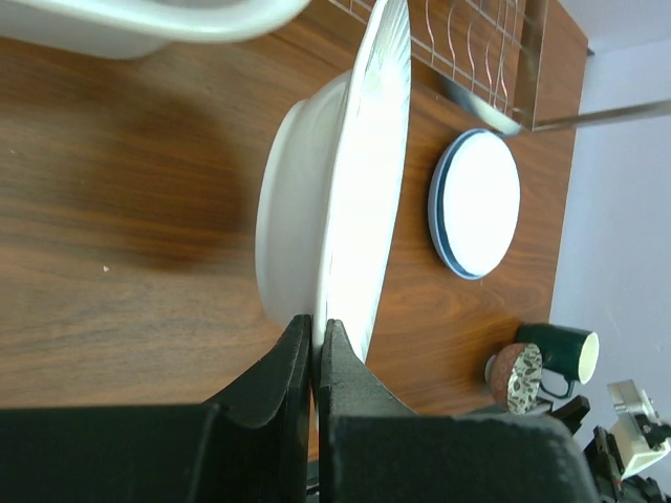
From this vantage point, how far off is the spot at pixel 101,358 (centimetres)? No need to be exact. The camera is 29 centimetres from the spot at pixel 101,358.
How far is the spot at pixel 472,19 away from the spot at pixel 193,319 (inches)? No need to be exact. I'd say 19 inches.
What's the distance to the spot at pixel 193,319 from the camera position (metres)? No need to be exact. Roughly 0.33 metres.
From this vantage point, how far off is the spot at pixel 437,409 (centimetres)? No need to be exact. Close to 58 centimetres.
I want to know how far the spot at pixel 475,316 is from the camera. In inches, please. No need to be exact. The camera is 24 inches from the spot at pixel 475,316.
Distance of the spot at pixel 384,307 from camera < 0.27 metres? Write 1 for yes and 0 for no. 0
